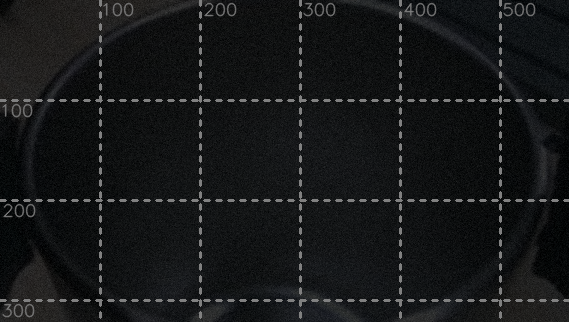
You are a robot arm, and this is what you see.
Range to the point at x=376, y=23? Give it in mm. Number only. 143
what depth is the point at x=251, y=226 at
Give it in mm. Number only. 177
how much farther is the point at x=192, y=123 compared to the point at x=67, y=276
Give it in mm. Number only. 67
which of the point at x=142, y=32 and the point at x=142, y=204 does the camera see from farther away point at x=142, y=204
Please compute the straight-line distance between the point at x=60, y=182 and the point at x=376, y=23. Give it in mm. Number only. 72
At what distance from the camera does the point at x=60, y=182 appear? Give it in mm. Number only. 124
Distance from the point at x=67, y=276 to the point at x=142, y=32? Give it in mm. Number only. 63
